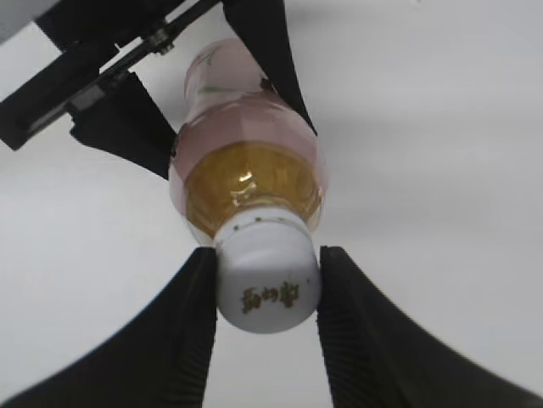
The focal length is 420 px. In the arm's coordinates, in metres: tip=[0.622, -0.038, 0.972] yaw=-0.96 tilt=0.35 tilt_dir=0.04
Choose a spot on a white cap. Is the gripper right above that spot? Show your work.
White cap: pixel (267, 285)
Where the gripper would land: (269, 276)
Gap right in the picture ≈ -0.004 m
Gap up in the picture ≈ 0.004 m
Picture right, in the arm's axes = (cos(yaw), sin(yaw)) = (cos(-0.96), sin(-0.96)) = (0.574, -0.819)
Picture up, in the arm's axes = (-sin(yaw), cos(yaw)) = (0.819, 0.574)
Move = gap right × picture right + gap up × picture up = -0.004 × (0.574, -0.819) + 0.004 × (0.819, 0.574) = (0.001, 0.006) m
New position = tip + move = (0.622, -0.038) + (0.001, 0.006) = (0.623, -0.032) m
Length of the move = √(0.001² + 0.006²) = 0.006 m
Lined up (within 0.02 m)? 0.006 < 0.02, so yes
